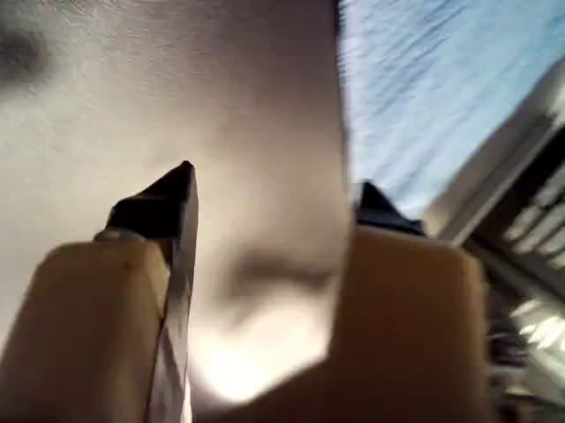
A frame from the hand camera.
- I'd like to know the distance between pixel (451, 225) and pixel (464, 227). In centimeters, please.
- 1.9 cm.
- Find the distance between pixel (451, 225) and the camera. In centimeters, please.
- 69.5 cm.
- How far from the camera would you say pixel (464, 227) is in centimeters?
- 69.2 cm.
